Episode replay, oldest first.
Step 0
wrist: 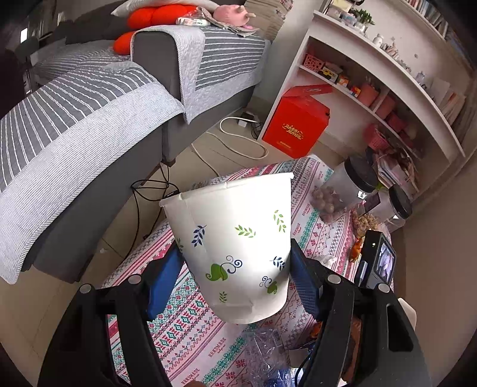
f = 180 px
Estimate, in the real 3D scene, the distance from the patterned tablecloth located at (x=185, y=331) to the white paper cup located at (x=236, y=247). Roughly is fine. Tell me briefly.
About 24 cm, straight-line.

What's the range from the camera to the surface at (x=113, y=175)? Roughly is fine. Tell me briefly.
Close to 40 cm.

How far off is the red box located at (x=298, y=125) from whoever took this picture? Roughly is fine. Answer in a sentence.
It's 84 cm away.

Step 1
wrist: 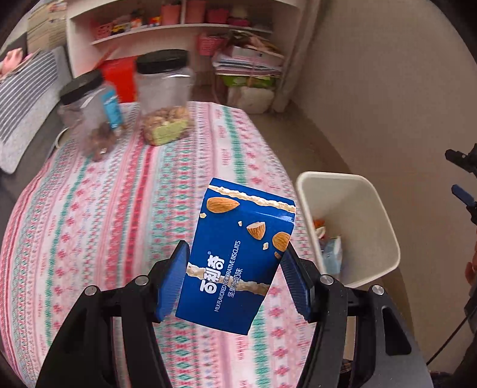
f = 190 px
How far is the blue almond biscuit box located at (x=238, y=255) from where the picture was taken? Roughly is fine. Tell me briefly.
Around 10 cm.

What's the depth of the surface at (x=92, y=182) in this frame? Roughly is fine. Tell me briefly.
Roughly 26 cm.

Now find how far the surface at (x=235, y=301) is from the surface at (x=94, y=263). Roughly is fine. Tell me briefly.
21 cm or so.

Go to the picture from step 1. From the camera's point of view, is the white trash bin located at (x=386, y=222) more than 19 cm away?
Yep

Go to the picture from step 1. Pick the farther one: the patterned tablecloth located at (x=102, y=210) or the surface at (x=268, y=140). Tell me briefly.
The surface at (x=268, y=140), I'd say.

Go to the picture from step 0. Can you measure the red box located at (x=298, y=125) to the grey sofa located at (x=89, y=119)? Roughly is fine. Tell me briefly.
87 cm

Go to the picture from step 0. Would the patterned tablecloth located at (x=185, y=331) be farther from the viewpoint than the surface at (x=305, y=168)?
Nope

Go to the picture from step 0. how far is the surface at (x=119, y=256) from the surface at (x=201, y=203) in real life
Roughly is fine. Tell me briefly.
Roughly 55 cm.

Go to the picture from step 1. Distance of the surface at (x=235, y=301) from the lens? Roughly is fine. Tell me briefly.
About 11 cm from the camera.

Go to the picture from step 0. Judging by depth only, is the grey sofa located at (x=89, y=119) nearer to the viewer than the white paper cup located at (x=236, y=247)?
Nope

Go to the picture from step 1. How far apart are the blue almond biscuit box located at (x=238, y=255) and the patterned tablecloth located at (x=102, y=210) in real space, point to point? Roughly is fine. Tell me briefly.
About 25 cm.

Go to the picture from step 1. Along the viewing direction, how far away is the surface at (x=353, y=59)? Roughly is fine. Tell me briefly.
Around 49 cm.

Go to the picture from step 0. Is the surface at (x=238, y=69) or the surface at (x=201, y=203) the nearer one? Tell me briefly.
The surface at (x=201, y=203), by the look of it.

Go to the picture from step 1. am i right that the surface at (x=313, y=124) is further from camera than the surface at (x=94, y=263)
Yep

